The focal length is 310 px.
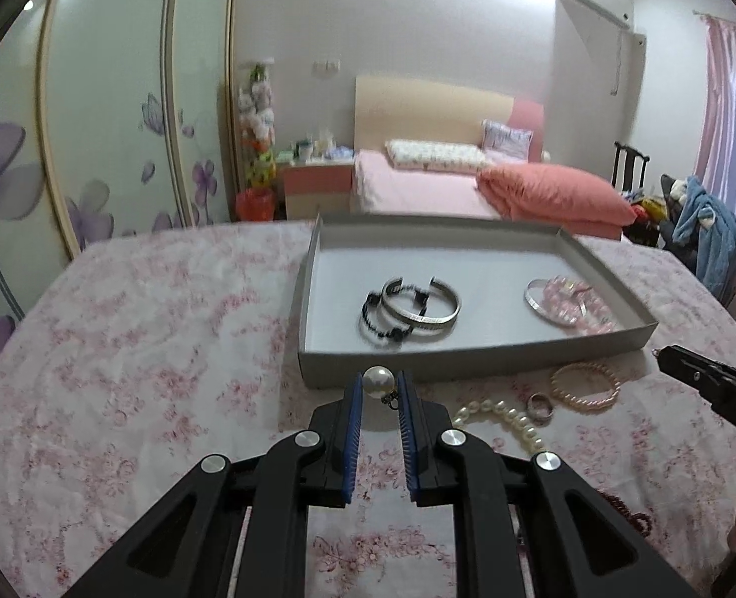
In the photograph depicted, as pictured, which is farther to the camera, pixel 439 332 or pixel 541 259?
pixel 541 259

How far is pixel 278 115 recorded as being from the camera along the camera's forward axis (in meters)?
1.799

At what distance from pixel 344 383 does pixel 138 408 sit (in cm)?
15.2

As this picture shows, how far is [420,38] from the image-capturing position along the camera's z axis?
5.037 ft

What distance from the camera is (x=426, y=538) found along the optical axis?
118mm

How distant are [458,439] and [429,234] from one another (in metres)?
0.301

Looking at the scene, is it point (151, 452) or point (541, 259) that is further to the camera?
point (541, 259)

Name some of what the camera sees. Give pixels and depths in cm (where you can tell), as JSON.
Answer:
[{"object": "black bead bracelet", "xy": [411, 309]}, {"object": "white pearl bracelet", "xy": [509, 416]}, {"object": "silver bangle", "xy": [532, 301]}, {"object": "pink flowered cloth", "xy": [131, 352], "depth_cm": 20.2}, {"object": "ring", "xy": [539, 406]}, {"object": "grey tray", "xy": [481, 362], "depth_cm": 18.8}]

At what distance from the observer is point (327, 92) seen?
1748 mm

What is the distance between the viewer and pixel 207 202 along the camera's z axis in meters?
1.577

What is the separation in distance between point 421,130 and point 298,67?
0.971 meters

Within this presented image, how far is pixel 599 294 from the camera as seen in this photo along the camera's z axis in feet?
0.924

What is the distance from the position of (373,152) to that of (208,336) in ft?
6.723

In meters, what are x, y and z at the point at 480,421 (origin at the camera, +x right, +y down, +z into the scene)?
(0.070, 0.077, 0.174)

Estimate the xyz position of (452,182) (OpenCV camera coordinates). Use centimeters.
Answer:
(45.5, -63.3, 155.5)

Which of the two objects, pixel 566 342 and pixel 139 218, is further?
pixel 139 218

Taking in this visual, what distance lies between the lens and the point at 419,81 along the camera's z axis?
5.579ft

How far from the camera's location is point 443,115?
1.837 meters
